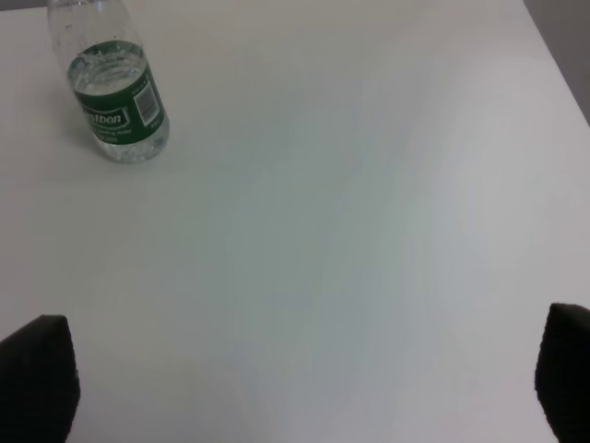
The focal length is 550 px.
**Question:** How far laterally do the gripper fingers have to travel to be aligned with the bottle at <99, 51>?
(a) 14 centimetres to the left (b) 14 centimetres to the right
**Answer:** (a)

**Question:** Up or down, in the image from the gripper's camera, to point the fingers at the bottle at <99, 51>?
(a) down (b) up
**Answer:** (b)

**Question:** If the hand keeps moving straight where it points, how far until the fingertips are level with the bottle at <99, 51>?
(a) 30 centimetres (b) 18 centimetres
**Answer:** (a)

